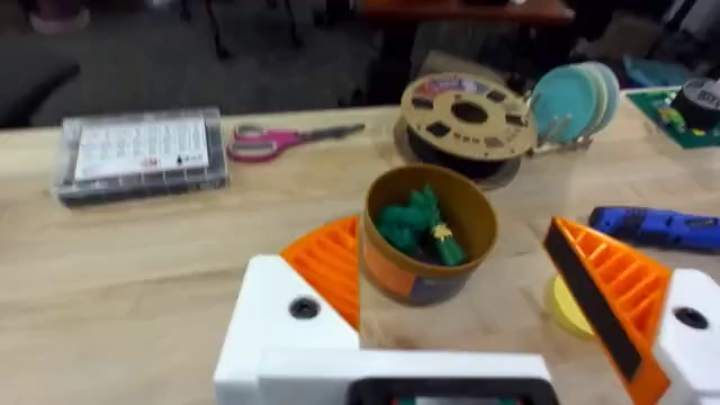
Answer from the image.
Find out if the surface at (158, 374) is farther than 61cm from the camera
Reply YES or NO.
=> NO
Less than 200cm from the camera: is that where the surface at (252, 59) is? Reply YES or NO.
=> NO
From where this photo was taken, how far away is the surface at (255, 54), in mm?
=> 2476mm
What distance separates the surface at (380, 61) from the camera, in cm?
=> 145.1cm
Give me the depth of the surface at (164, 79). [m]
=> 2.232m
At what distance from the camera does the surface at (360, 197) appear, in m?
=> 0.558m
